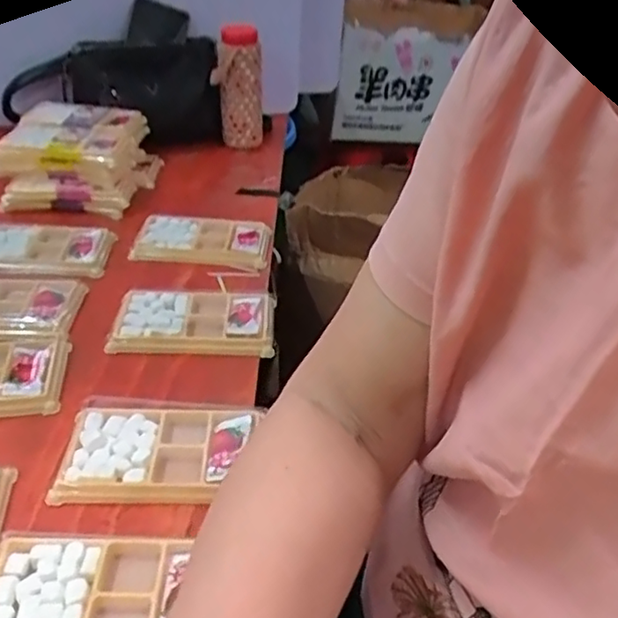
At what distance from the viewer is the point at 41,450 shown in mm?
428

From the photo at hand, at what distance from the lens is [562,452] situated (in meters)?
0.219

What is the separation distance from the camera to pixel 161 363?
1.697 ft

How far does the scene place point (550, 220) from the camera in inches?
9.46

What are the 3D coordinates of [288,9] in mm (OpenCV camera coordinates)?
(-31, -443, 929)

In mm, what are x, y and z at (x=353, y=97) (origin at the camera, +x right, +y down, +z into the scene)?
(122, -579, 1721)

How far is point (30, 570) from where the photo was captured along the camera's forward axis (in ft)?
1.155

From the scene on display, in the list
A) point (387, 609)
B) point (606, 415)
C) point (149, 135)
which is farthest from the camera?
point (149, 135)

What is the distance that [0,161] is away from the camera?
2.339 ft

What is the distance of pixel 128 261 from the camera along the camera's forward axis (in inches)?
25.41

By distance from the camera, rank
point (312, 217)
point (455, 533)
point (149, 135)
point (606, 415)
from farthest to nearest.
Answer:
point (149, 135) → point (312, 217) → point (455, 533) → point (606, 415)

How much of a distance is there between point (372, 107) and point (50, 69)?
3.517 feet

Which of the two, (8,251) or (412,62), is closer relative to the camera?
(8,251)

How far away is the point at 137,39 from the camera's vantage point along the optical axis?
863 mm

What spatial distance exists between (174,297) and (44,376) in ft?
0.465

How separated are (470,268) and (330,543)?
137 millimetres

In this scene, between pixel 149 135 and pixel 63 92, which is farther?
pixel 63 92

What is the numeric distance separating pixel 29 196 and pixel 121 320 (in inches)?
10.99

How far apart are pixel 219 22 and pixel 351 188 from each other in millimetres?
334

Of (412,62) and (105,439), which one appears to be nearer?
(105,439)

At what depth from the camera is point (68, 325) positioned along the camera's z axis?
0.546m

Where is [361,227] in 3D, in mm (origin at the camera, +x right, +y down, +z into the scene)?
(60, -94, 724)

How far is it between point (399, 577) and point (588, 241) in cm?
25.0
